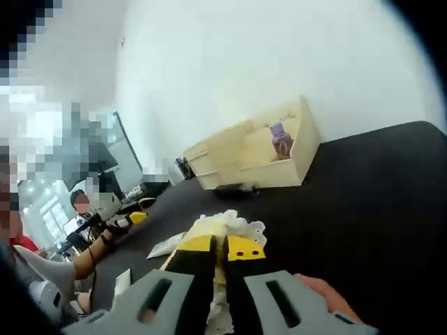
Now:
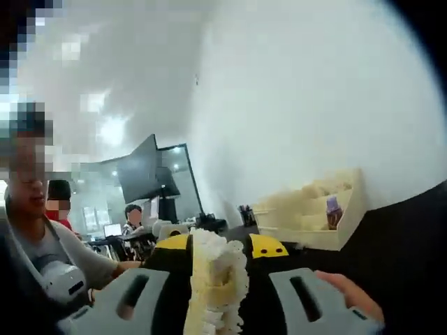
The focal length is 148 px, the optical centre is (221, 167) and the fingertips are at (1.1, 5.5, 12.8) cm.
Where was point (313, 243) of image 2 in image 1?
[264, 181]
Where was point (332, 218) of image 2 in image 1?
[281, 147]
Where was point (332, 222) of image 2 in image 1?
[281, 152]
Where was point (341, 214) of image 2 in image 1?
[292, 142]
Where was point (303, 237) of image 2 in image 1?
[250, 175]
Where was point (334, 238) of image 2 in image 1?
[289, 170]
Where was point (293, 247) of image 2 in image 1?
[240, 188]
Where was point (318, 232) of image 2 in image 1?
[266, 165]
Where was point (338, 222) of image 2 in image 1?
[290, 150]
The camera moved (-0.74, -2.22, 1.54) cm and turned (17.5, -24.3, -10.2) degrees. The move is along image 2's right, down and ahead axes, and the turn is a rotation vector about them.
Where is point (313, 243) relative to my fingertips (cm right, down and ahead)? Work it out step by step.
In image 1: (264, 181)
Lens distortion: too large to triangulate
Estimated depth ~ 24.3 cm
Right of the camera ~ 19.7 cm
Down from the camera ~ 16.6 cm
From the fingertips = (right, down, depth) - fingertips = (19.7, 16.6, 24.3) - (1.1, 5.5, 12.8) = (18.6, 11.1, 11.5) cm
Between the fingers? no
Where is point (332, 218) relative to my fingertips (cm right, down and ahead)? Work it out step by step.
In image 1: (281, 147)
Lens distortion: too large to triangulate
Estimated depth ~ 22.8 cm
Right of the camera ~ 22.9 cm
Down from the camera ~ 10.6 cm
From the fingertips = (right, down, depth) - fingertips = (22.9, 10.6, 22.8) - (1.1, 5.5, 12.8) = (21.8, 5.1, 10.0) cm
Between the fingers? no
